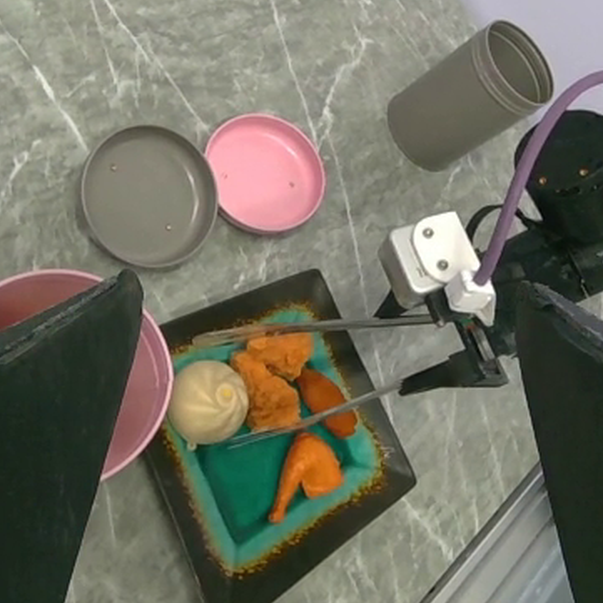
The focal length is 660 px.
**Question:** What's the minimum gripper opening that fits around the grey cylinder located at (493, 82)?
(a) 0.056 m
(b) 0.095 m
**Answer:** (b) 0.095 m

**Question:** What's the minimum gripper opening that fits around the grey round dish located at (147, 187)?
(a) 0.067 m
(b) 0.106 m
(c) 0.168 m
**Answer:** (b) 0.106 m

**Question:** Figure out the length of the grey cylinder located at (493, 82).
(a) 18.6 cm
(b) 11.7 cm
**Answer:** (a) 18.6 cm

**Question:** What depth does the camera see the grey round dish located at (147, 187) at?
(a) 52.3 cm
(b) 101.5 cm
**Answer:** (a) 52.3 cm

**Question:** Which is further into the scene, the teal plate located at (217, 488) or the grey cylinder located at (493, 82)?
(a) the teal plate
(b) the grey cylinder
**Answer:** (b) the grey cylinder

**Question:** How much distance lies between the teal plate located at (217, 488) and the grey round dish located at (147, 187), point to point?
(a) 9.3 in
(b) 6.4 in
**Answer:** (a) 9.3 in

